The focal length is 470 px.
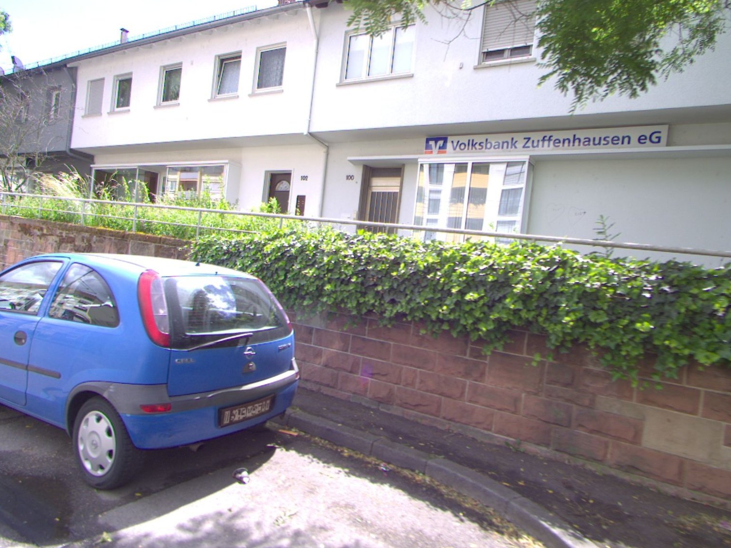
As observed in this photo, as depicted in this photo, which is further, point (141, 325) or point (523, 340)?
point (523, 340)

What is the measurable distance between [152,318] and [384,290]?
7.26 feet

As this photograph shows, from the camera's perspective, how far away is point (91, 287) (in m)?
3.61

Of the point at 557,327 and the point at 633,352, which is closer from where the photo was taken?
the point at 633,352

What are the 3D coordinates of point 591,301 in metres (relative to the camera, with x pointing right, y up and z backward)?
(1.78, -0.21, -3.67)

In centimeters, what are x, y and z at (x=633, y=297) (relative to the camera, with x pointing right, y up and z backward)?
(203, -17, -354)

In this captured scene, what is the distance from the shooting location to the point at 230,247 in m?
5.84

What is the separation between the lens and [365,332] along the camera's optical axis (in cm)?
497

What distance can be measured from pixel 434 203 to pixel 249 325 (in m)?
8.11

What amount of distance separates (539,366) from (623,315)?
737 millimetres

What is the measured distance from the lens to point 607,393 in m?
3.73

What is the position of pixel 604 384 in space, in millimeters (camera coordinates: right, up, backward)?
(1910, -854, -3717)

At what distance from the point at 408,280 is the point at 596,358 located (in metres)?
1.74

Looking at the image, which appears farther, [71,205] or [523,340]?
[71,205]

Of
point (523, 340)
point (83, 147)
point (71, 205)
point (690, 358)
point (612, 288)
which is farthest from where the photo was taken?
point (83, 147)

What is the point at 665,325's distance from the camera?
11.1ft

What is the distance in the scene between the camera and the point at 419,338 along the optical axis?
4.63m

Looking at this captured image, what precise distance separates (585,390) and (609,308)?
28.1 inches

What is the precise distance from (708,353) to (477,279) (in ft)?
5.73

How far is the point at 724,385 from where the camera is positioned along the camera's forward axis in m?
3.30

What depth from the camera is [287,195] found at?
46.0 feet

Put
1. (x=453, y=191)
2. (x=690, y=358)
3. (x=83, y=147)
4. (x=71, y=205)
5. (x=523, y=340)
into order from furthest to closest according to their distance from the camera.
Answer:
(x=83, y=147) > (x=453, y=191) > (x=71, y=205) > (x=523, y=340) > (x=690, y=358)

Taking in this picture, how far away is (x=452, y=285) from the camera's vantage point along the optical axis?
427 centimetres
